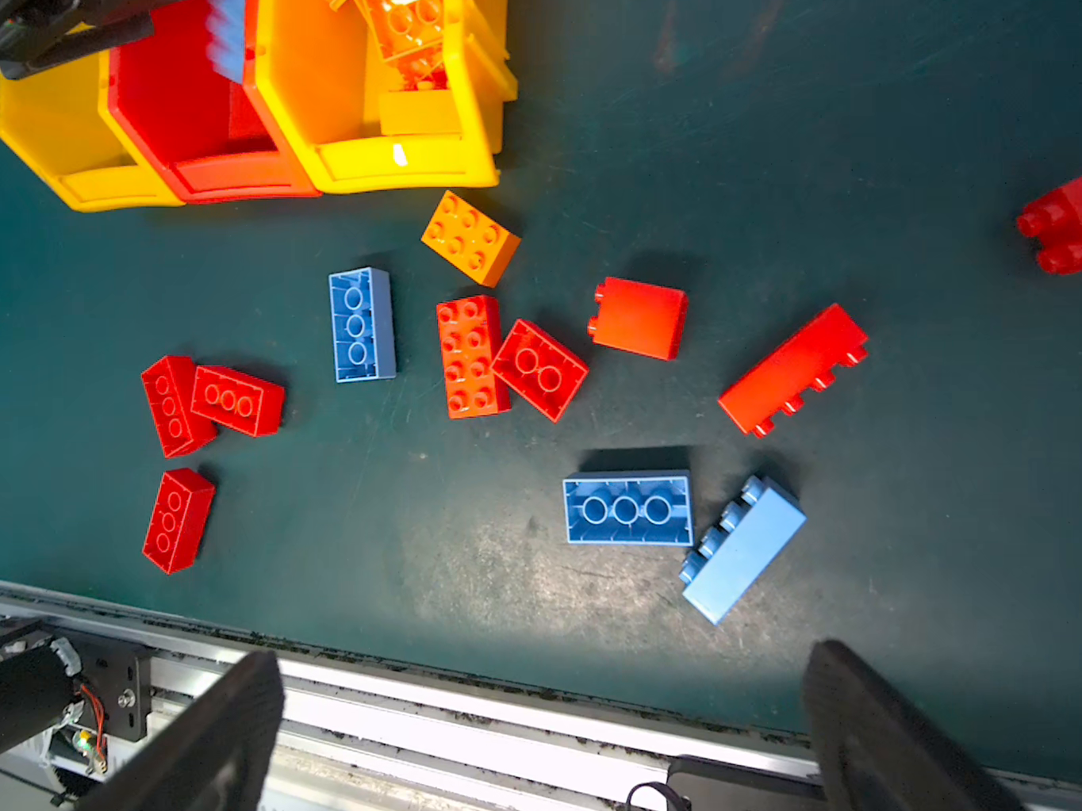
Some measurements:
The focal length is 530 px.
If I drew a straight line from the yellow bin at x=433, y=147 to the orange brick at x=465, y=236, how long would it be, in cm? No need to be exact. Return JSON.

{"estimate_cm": 5}

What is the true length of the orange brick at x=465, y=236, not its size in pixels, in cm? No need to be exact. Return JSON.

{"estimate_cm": 5}

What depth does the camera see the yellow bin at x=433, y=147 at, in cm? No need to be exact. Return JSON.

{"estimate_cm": 29}

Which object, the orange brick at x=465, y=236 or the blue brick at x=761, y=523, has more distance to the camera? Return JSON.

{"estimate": "orange brick"}

